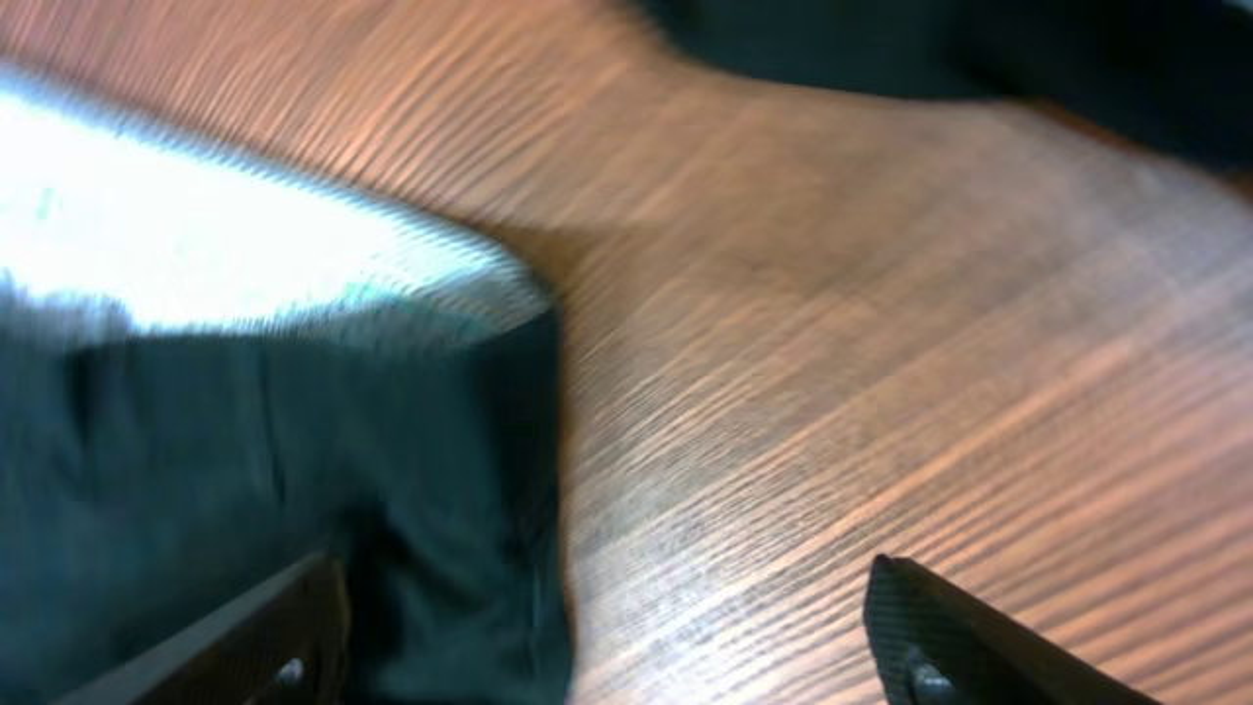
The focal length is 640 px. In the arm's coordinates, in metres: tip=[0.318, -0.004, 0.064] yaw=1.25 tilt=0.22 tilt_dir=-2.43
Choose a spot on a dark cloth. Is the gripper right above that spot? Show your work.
Dark cloth: at (210, 457)
Where the gripper would land: (675, 398)
Offset right in the picture ≈ -0.144 m
Offset up in the picture ≈ -0.031 m
Picture right, in the arm's axes = (cos(yaw), sin(yaw)) = (cos(1.25), sin(1.25)) = (0.315, 0.949)
Picture up, in the arm's axes = (-sin(yaw), cos(yaw)) = (-0.949, 0.315)
Move = offset right · picture right + offset up · picture up = -0.144 · (0.315, 0.949) + (-0.031) · (-0.949, 0.315) = (-0.016, -0.146) m
Target = tip + move = (0.318, -0.004) + (-0.016, -0.146) = (0.302, -0.150) m
Distance to move = √((-0.016)² + (-0.146)²) = 0.147 m
Lined up (within 0.02 m)? 0.147 ≥ 0.02, so no
